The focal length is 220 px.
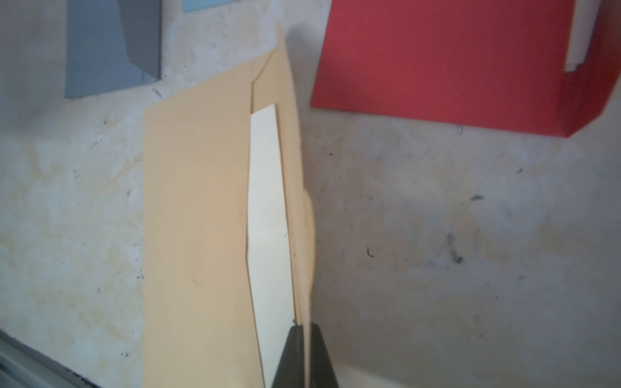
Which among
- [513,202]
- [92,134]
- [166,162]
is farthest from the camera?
[92,134]

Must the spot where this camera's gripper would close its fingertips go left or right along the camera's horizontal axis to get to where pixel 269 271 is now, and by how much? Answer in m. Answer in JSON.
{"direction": "left", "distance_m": 0.021}

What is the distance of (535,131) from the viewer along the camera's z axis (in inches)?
3.44

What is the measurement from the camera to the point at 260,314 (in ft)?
0.395

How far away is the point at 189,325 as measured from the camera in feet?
0.465

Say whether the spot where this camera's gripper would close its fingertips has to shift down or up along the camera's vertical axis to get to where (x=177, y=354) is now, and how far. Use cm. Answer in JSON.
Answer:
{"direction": "down", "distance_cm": 4.3}

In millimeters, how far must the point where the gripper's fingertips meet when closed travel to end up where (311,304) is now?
23

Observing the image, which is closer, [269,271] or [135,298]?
[269,271]

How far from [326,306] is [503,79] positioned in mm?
125

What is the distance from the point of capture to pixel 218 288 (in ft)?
0.431

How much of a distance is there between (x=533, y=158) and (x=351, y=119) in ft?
0.251

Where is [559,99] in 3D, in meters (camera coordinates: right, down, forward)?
(0.099, -0.039, 0.085)

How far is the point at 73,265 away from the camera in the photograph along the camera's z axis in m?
0.184

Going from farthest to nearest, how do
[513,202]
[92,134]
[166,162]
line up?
[92,134], [166,162], [513,202]

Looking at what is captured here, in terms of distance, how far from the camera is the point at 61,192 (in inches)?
7.41

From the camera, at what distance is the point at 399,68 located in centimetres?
10.3

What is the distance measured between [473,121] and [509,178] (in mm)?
27

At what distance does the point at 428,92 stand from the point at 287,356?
117 mm

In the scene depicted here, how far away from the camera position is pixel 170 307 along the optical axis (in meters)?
0.148

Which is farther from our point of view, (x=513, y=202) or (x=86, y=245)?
(x=86, y=245)

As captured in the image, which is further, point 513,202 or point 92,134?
point 92,134

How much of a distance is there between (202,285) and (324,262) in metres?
0.080

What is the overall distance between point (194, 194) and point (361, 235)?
0.348 ft

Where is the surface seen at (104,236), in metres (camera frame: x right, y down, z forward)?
(-0.159, 0.022, 0.172)

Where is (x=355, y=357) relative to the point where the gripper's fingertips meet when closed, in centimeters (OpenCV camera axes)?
(2.5, 2.2, 1.7)

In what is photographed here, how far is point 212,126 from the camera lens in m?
0.136

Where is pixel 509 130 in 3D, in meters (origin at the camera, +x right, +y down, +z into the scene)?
(0.084, -0.029, 0.090)
